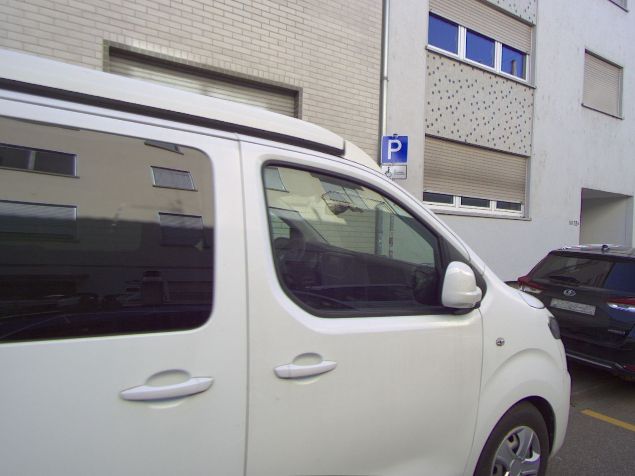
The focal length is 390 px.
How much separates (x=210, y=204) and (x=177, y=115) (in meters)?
0.26

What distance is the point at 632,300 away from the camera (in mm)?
3576

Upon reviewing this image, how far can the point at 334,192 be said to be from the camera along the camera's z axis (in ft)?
5.14

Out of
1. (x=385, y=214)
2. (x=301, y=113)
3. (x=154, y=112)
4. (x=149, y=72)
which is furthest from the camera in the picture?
(x=385, y=214)

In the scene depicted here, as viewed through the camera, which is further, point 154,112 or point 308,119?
point 308,119

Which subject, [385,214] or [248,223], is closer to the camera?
[248,223]

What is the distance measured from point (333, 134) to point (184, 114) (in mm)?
548

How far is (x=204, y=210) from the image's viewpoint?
1321mm

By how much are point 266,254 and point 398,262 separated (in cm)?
61

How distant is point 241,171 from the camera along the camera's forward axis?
134cm

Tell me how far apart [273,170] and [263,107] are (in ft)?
0.72

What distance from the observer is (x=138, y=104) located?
41.7 inches

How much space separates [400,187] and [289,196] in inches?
22.8

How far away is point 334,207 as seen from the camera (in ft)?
5.10

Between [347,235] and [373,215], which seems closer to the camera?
[347,235]

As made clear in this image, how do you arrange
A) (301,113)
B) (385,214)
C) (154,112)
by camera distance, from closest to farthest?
(154,112) < (301,113) < (385,214)

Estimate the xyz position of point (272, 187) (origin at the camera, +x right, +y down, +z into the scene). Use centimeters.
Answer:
(-16, -17, 142)

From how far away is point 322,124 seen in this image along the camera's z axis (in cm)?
157

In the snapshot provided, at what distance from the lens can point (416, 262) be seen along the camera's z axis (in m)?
1.74

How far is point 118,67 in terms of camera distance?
1092 mm

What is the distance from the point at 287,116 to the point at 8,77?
82cm

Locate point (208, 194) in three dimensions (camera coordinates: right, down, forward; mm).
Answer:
(-305, -119, 1117)

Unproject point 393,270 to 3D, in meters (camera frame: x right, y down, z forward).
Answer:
(0.33, 0.13, 1.67)
